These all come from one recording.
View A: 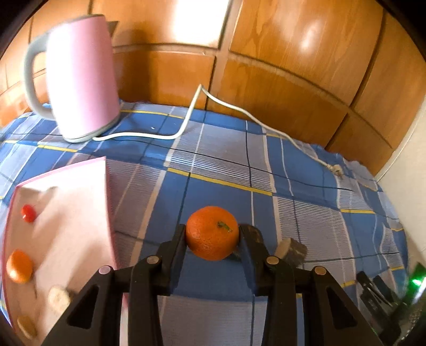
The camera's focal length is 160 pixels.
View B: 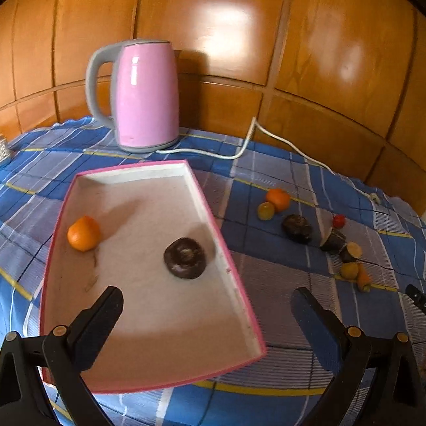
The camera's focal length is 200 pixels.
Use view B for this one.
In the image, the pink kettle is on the left.
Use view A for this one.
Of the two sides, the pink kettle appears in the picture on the left.
